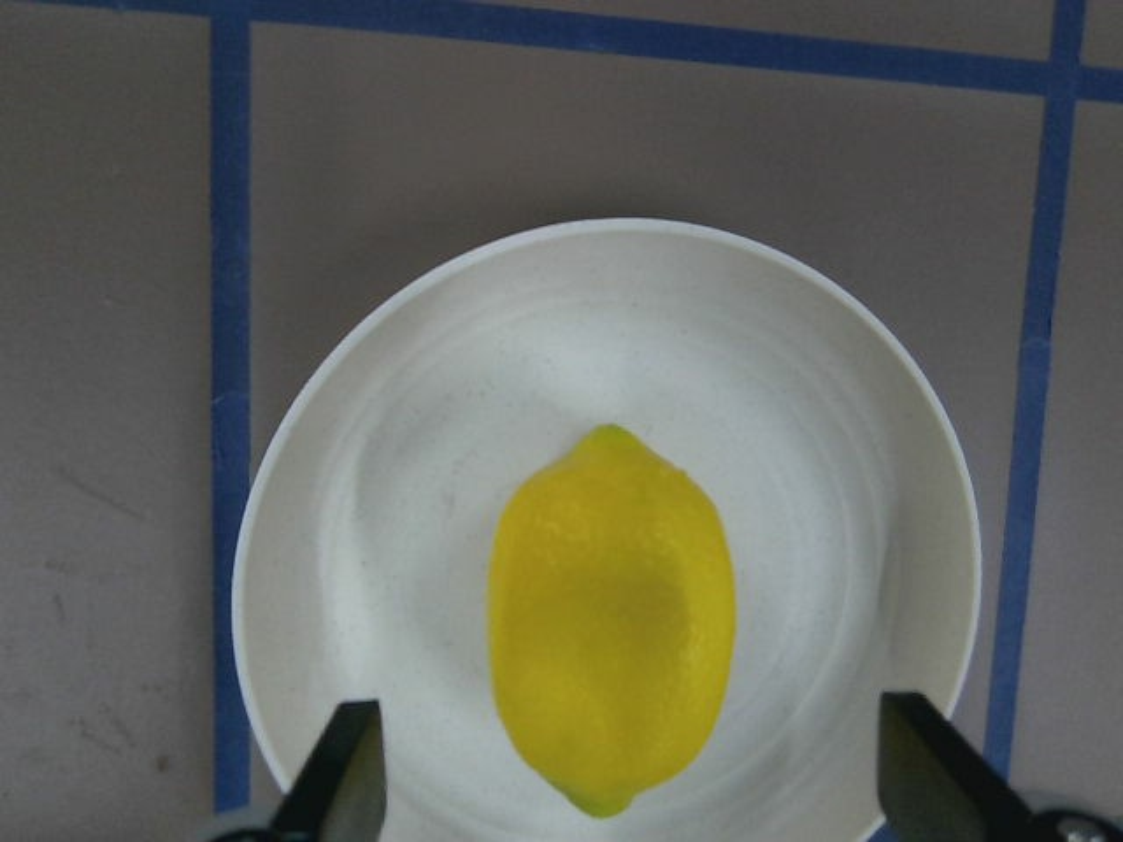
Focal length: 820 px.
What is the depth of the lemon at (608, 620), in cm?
18.8
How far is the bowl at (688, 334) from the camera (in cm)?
21.5
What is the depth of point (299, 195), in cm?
21.8
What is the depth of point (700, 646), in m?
0.18
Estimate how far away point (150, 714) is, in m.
0.23
